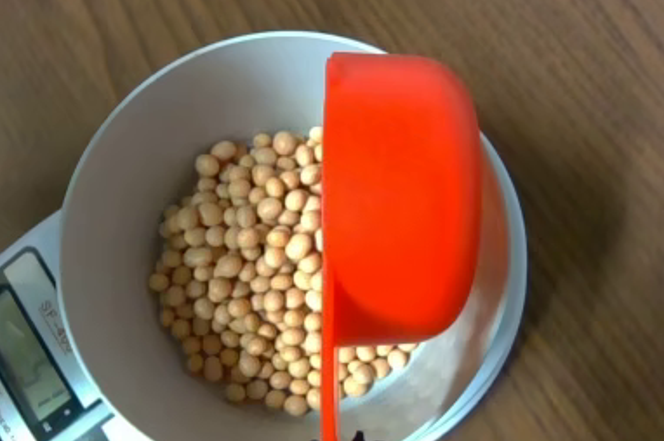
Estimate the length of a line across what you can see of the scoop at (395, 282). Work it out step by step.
Actual size ≈ 2.6 cm
Endpoints: (324, 281), (470, 285)
Size in the image = √((470 − 324)² + (285 − 281)²) = 146 px
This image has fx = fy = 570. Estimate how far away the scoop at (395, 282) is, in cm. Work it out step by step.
Distance = focal length × actual size / size in the image = 570 × 2.6 / 146 = 10.2 cm
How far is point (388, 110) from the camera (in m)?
0.098
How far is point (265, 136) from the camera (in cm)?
18.4
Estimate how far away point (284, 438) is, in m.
0.166
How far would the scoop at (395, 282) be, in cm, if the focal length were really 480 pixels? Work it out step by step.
Distance = focal length × actual size / size in the image = 480 × 2.6 / 146 = 8.5 cm
